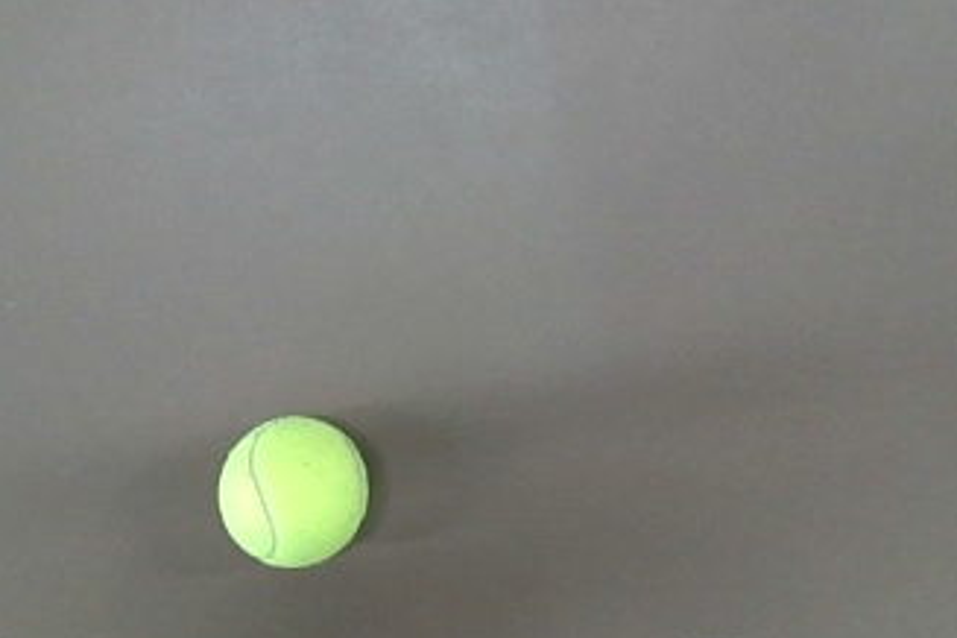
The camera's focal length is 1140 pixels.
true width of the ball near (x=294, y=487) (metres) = 0.066
